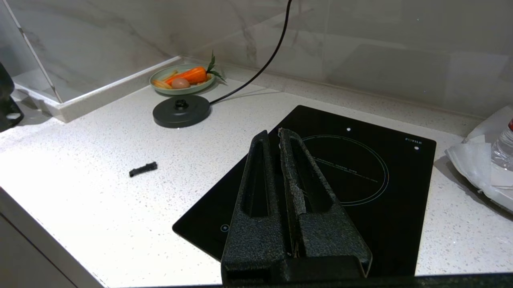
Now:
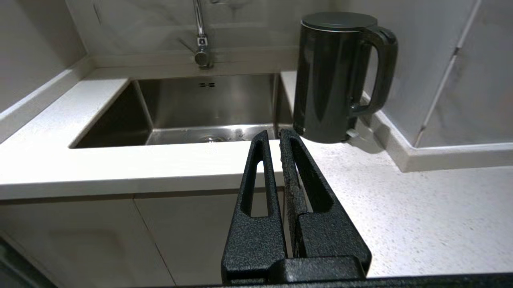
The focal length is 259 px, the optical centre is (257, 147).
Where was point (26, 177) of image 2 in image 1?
out of view
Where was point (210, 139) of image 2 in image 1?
hidden
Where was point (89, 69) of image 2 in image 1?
out of view
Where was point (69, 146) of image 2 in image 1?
out of view
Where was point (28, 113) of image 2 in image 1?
out of view
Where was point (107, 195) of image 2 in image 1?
out of view
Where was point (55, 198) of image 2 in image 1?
out of view
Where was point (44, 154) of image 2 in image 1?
out of view
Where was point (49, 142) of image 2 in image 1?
out of view
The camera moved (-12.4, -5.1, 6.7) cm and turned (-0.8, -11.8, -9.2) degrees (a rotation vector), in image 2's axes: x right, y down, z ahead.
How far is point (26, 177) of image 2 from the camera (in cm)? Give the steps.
Same point in image 1: out of view, so can't triangulate
Estimated depth ≈ 47.4 cm
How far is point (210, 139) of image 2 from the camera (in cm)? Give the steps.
Same point in image 1: hidden, so can't triangulate
Estimated depth ≈ 90.7 cm
